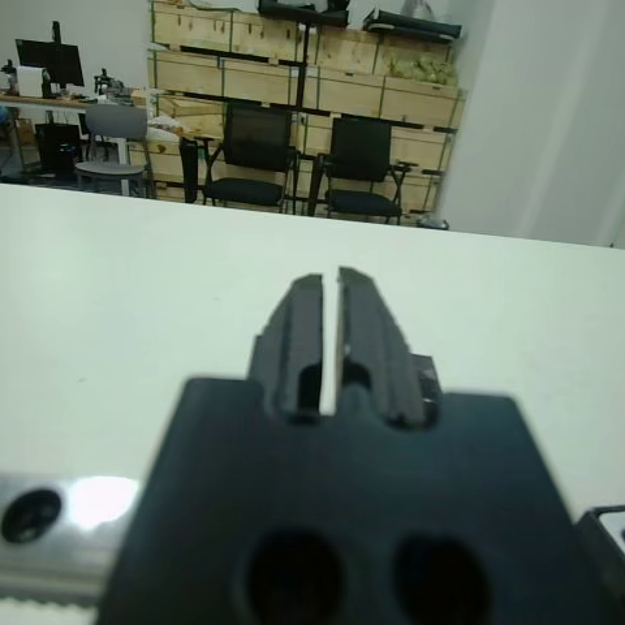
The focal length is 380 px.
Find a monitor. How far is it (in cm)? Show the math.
Pixel: (59, 59)
Opposite edges: (19, 59), (79, 65)
Apparent size = sqrt((79 - 19)**2 + (65 - 59)**2) = 60 px
Physical size ~ 46.1 cm
Depth = focal length * physical size / apparent size = 380 * 46.1 / 60 = 292.0 cm
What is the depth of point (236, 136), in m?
2.499
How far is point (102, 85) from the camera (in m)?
3.050
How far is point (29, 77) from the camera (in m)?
2.777
